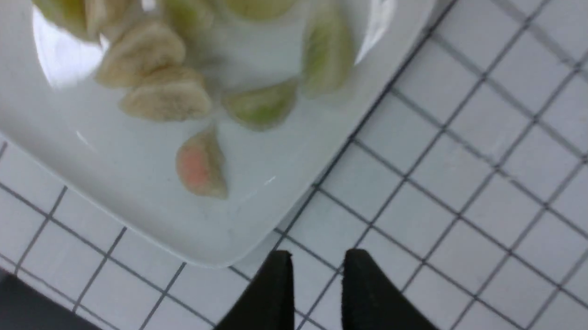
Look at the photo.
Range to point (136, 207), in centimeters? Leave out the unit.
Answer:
28.8
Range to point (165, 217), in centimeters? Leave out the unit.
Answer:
28.9
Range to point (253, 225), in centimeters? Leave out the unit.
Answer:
28.8
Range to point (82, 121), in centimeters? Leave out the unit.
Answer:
28.0
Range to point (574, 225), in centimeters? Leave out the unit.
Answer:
29.4
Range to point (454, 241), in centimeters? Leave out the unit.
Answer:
29.5
